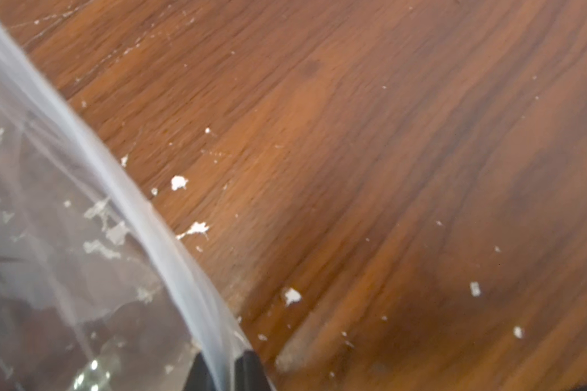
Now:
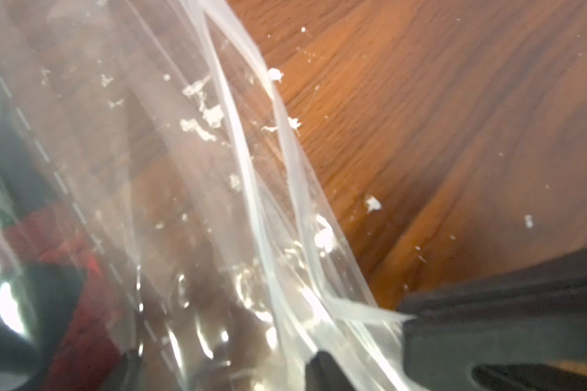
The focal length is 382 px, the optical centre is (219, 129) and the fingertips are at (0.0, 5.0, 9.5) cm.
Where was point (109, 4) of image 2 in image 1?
[4, 143]
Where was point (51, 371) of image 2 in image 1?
out of view
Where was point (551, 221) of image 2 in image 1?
[503, 284]
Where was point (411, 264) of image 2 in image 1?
[337, 350]
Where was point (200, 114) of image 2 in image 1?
[103, 234]
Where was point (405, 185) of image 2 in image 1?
[327, 272]
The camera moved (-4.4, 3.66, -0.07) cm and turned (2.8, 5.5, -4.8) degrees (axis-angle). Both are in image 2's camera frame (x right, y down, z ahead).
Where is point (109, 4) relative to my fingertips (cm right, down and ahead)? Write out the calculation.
Match in image 1: (4, 143)
Lens distortion: small
Corrected for the turn = (4, 143) rotated by (-2.8, -5.5, 4.8) degrees = (-49, 142)
Parallax in x = -49 - 109 = -158 px
Pixels from centre = -49 - 219 = -268 px
Depth = (focal length · move right - pixels from centre · move ahead) / parallax = (382 · (-4.4) - (-268) · (-0.07)) / (-158) = (-1680.8 - 18.76) / (-158) = -1699.56 / (-158) = 10.8 cm
Right of the camera ≈ -3.1 cm
Down from the camera ≈ -3.3 cm
From the fingertips = (right, down, depth) - fingertips = (-3.1, -3.3, 10.8) - (0.0, 5.0, 9.5) = (-3.1, -8.3, 1.3) cm
Between the fingers? no
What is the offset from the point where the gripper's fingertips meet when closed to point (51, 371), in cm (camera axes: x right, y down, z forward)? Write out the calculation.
Match in image 1: out of view, so can't triangulate
Depth by eye ≈ 8.1 cm
Right of the camera ≈ -3.6 cm
Down from the camera ≈ 4.8 cm
From the fingertips = (right, down, depth) - fingertips = (-3.6, 4.8, 8.1) - (0.0, 5.0, 9.5) = (-3.6, -0.2, -1.4) cm
Between the fingers? maybe
